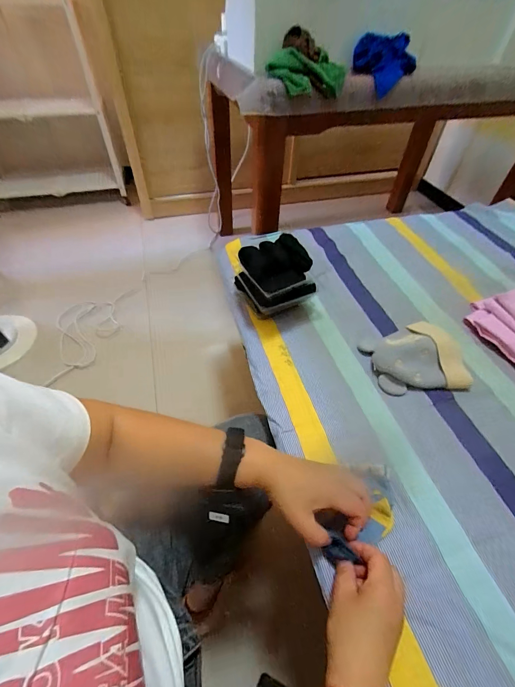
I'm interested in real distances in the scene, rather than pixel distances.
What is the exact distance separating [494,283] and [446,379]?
0.45 m

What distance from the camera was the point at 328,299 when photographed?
0.65 metres

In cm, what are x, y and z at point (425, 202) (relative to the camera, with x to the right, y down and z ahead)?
(107.5, -90.2, 198.8)

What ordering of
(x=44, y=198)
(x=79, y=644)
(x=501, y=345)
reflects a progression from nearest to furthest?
(x=79, y=644)
(x=501, y=345)
(x=44, y=198)

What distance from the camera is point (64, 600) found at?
0.18 meters

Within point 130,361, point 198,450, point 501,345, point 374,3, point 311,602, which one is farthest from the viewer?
point 130,361

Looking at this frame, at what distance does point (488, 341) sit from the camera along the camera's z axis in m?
0.58

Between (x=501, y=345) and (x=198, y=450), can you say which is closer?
(x=198, y=450)

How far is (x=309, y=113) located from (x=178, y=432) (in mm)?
834

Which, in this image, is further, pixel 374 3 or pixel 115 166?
pixel 115 166

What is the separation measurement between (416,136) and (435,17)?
0.68 metres

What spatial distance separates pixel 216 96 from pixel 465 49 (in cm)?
76.5

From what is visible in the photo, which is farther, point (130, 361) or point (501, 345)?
point (130, 361)

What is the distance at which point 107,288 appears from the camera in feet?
4.75

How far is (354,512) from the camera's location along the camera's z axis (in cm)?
35.2

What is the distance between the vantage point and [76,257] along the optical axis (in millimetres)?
1671

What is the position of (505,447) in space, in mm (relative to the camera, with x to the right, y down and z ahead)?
(380, 159, 475)

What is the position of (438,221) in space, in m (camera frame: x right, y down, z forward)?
(0.492, -0.331, 0.844)

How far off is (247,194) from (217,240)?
50.3 centimetres

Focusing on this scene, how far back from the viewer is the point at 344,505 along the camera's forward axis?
0.35 meters

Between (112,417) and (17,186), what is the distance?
210.3 centimetres

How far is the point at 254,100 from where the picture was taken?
71.7cm

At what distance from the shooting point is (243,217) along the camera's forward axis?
1.90m
